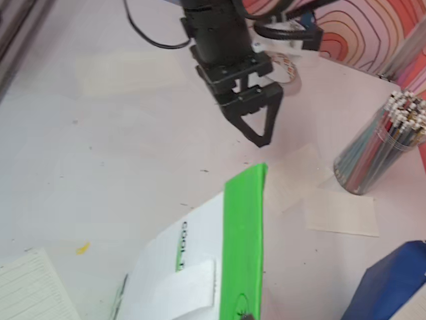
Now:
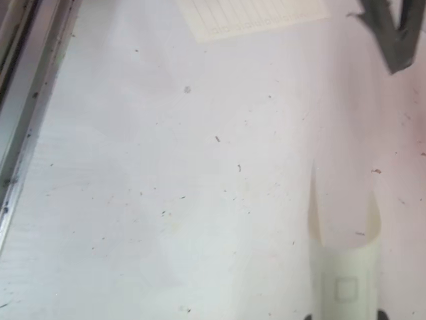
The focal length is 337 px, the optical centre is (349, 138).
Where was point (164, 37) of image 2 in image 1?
[65, 94]
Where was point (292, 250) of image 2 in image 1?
[131, 209]
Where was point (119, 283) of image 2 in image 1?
[16, 215]
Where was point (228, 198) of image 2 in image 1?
[92, 179]
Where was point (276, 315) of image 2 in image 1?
[113, 241]
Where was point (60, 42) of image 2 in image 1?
[0, 98]
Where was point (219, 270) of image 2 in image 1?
[79, 215]
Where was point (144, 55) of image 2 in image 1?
[50, 104]
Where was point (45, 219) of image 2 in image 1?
out of view
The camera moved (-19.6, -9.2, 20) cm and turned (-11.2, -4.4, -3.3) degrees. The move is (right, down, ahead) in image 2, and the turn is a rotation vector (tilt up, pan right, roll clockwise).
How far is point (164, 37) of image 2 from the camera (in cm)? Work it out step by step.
Match in image 1: (65, 94)
Lens distortion: small, but non-square pixels can throw off triangulation
Depth ~ 25.3 cm
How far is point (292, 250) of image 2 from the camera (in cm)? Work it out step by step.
Match in image 1: (131, 209)
Lens distortion: small, but non-square pixels can throw off triangulation
Depth ~ 24.2 cm
